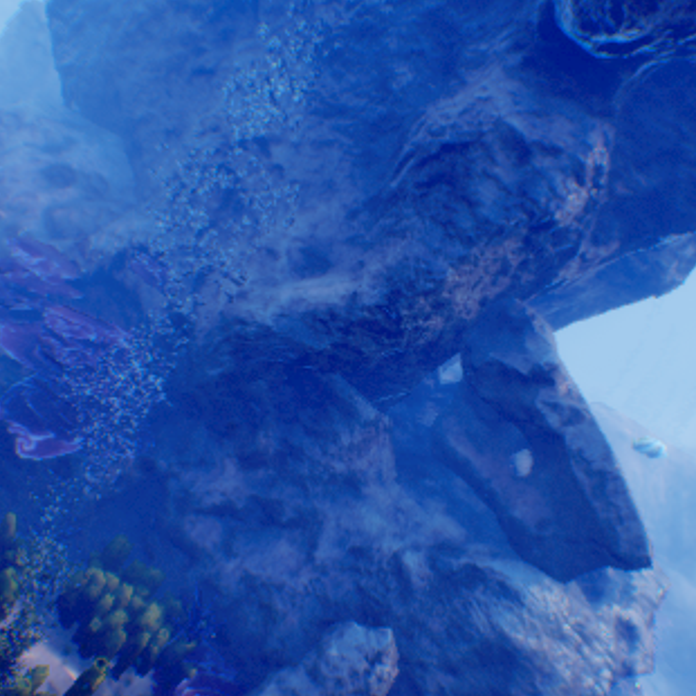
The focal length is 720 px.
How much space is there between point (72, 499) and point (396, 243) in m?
4.65

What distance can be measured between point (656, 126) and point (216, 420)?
20.4ft

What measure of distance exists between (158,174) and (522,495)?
7440 millimetres

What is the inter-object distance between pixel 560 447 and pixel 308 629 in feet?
11.2

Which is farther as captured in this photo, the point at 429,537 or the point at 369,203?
the point at 369,203

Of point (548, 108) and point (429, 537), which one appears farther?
point (429, 537)

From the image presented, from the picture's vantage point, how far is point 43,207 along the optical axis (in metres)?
11.7

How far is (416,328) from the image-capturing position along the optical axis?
7.89m

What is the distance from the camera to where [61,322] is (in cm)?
836

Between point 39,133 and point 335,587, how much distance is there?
9.65 metres

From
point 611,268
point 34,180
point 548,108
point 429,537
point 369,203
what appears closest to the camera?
point 548,108

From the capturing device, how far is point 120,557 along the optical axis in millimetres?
7539

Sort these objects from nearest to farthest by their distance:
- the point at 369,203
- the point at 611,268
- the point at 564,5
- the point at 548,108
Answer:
the point at 564,5, the point at 548,108, the point at 369,203, the point at 611,268

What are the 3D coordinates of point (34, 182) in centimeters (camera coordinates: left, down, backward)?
(500, -262, -1200)

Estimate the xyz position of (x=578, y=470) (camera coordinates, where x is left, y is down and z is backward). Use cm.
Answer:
(-251, 134, -759)

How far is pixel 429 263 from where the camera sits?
751 cm

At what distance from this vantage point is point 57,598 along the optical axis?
22.6 feet

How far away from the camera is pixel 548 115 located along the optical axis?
7574 mm

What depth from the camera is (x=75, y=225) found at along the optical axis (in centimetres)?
1169

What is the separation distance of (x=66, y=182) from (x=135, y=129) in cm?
146

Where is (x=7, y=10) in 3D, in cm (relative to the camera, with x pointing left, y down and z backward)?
(1794, -1787, -4018)

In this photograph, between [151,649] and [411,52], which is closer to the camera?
[151,649]

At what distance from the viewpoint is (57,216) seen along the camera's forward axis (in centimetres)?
1167
